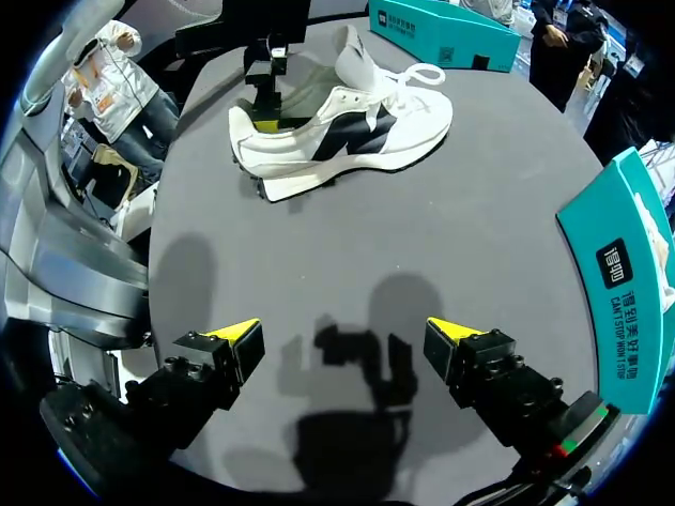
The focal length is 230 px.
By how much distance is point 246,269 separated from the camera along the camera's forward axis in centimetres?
24.7

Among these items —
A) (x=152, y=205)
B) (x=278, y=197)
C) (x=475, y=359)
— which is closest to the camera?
(x=475, y=359)

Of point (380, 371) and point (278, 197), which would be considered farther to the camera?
point (278, 197)

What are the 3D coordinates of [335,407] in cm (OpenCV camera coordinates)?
(-0.3, 15.3, 18.7)

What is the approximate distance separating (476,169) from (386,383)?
284mm

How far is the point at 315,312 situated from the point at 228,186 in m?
0.218

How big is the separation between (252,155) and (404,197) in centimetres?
17.5

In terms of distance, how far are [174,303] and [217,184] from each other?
0.184 meters

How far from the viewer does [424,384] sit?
183mm

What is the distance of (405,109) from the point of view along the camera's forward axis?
21.5 centimetres

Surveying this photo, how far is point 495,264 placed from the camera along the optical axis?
209 millimetres

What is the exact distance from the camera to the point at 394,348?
200 mm

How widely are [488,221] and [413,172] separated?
11.2 cm

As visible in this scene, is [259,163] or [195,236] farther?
[195,236]

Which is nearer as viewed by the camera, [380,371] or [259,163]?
[380,371]

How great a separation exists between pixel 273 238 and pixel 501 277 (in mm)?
265

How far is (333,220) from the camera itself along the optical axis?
0.252 metres

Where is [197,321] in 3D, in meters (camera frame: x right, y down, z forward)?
(-0.173, 0.086, 0.233)

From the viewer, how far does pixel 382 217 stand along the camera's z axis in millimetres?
246

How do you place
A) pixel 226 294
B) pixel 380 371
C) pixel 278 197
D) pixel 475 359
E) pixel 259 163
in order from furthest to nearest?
pixel 278 197 > pixel 226 294 > pixel 259 163 > pixel 380 371 > pixel 475 359

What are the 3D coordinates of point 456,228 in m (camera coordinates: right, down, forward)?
(0.134, -0.027, 0.230)

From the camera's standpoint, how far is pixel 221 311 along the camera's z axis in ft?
0.767

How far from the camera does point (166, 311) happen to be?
242 mm
